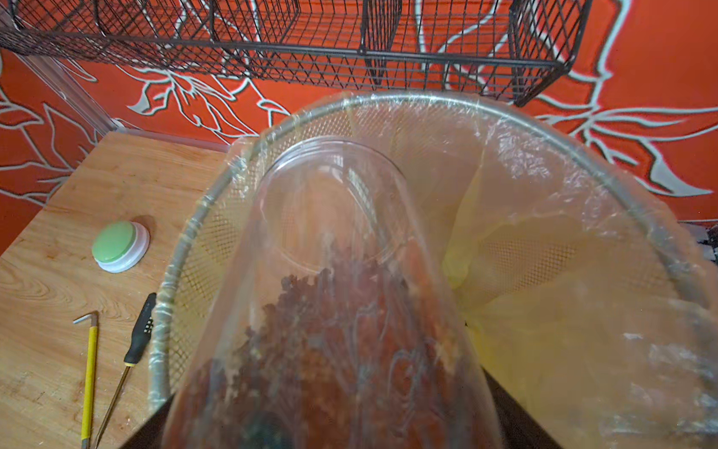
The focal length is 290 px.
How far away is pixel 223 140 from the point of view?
1.972 ft

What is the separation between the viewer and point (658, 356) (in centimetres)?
12.4

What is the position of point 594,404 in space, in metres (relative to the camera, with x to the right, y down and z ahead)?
(0.094, 0.067, 0.125)

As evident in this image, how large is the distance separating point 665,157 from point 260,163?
494 mm

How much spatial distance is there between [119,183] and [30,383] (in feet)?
1.12

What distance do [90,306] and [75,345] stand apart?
5.4cm

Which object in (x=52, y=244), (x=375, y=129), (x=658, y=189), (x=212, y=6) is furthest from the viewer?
(x=52, y=244)

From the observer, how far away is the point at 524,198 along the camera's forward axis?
0.20 meters

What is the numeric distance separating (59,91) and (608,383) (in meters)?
0.93

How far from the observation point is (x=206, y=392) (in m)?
0.06

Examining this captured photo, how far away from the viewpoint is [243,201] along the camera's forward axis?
7.66 inches

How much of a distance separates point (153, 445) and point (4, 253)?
2.543 ft

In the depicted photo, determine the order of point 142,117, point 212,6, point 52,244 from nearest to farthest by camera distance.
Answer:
1. point 212,6
2. point 52,244
3. point 142,117

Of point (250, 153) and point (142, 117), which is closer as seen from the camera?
point (250, 153)

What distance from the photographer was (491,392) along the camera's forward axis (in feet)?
0.27

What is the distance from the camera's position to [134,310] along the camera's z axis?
1.448ft

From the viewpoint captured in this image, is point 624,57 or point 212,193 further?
point 624,57

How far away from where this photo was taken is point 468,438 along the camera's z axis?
7.0 cm

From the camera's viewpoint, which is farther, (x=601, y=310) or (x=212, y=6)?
(x=212, y=6)

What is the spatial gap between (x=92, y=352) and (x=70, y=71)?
1.797 ft

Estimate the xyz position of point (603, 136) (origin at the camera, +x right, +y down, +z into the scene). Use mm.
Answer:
(310, -106, 382)

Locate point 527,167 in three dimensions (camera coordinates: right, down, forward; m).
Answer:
(0.108, -0.035, 0.191)

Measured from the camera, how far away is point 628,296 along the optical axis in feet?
0.47
